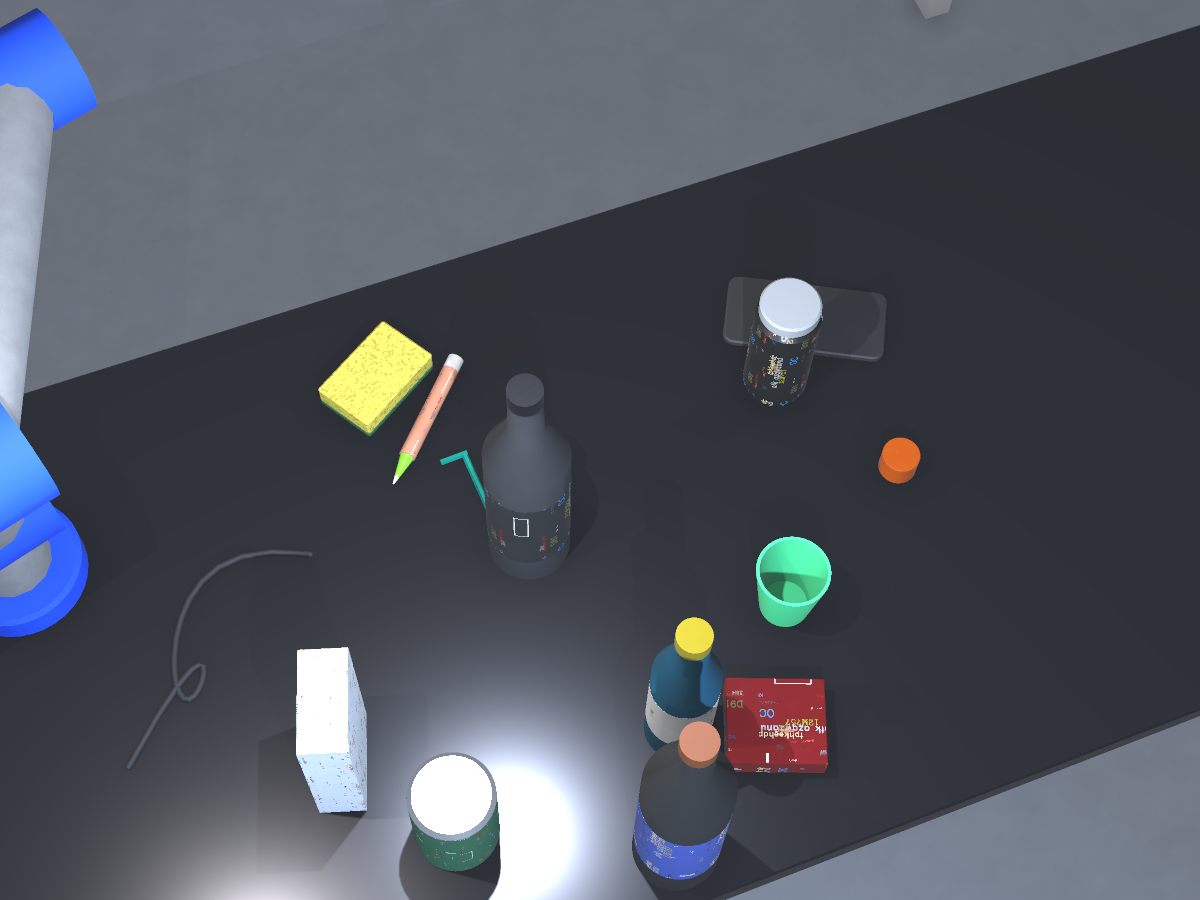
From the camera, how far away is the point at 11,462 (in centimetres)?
134.9

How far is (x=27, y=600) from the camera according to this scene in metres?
1.692

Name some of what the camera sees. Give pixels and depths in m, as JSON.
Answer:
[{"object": "sponge", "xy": [376, 378], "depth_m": 1.807}, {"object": "cup", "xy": [791, 579], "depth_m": 1.745}]

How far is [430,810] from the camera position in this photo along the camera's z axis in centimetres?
153.9

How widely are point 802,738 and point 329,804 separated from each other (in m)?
0.414

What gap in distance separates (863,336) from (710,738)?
0.611 m

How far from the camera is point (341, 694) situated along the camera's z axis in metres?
1.517

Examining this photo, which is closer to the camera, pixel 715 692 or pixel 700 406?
pixel 715 692

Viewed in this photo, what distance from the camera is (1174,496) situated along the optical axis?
1801 mm

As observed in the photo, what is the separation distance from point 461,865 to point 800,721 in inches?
12.60

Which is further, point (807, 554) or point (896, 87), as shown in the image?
point (896, 87)

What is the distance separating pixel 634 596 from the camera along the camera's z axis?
174.4 centimetres

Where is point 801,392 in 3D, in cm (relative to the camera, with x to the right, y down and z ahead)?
(19.4, -5.5, 182.8)

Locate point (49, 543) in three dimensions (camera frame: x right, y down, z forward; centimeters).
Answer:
(-49.8, 8.5, 171.4)

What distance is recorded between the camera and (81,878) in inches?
63.72

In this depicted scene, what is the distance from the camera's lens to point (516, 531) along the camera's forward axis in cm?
165.3

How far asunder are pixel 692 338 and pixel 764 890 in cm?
78.5

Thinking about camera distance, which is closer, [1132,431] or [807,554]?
[807,554]
